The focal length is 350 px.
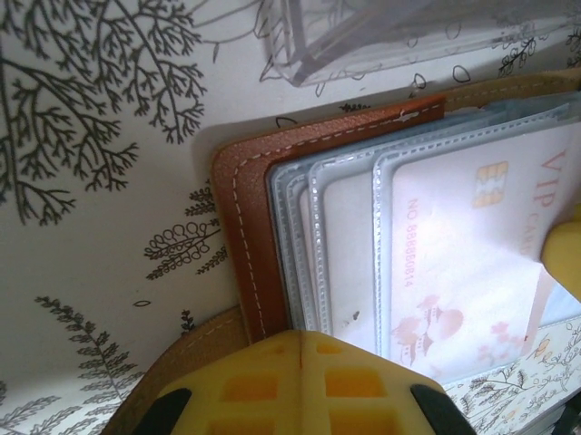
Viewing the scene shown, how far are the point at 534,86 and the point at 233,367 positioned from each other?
102mm

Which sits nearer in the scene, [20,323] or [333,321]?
[20,323]

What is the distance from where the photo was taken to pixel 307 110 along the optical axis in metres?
0.073

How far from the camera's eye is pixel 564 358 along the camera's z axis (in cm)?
23.5

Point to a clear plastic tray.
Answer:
(381, 36)

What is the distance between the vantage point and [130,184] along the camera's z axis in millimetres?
64

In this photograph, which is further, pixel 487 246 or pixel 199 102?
pixel 487 246

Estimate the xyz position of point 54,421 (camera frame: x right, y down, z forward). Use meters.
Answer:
(-0.055, 0.047, 0.080)

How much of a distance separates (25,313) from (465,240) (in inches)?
3.92

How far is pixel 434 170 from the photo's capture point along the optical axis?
0.080 m

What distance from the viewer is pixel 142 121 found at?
61 millimetres

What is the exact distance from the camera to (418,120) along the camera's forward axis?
0.081 meters

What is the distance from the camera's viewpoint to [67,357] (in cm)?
7.4

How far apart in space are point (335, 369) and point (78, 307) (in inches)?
2.09

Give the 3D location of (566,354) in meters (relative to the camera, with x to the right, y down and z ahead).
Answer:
(0.181, 0.091, 0.232)

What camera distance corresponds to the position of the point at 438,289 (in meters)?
0.098

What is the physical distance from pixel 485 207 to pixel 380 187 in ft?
0.103
